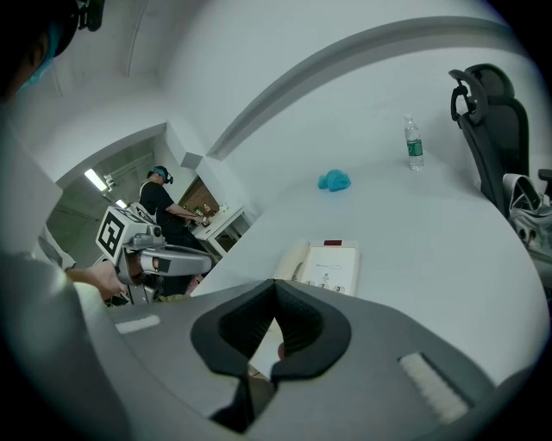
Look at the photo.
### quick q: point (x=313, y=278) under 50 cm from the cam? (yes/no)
Yes.

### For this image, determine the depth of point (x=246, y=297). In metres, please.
Roughly 0.077 m.

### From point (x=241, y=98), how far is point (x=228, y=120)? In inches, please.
Roughly 9.5 in.

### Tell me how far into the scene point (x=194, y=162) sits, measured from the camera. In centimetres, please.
Roughly 142.3 cm.

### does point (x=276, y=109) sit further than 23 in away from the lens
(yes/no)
Yes.

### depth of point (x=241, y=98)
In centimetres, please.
Roughly 78.9 cm.

